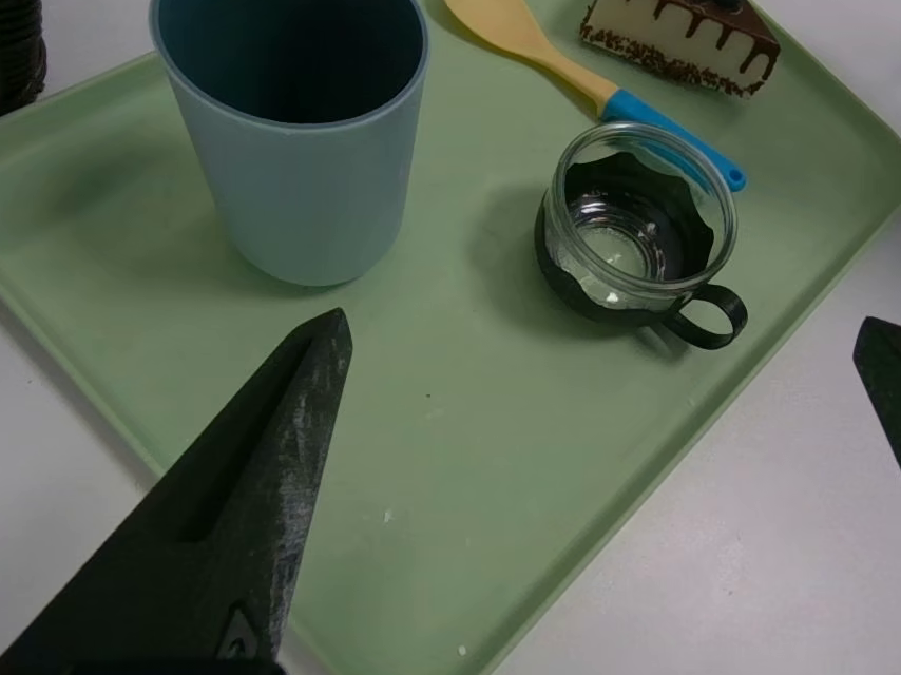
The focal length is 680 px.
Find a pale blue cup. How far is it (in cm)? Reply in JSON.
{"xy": [292, 47], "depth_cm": 22.8}
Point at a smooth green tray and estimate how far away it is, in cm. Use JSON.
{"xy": [522, 419], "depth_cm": 27.0}
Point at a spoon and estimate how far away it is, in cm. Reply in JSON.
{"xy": [513, 26], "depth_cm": 33.8}
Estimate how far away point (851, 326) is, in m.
0.329
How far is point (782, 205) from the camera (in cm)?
34.6
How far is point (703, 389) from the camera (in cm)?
29.5
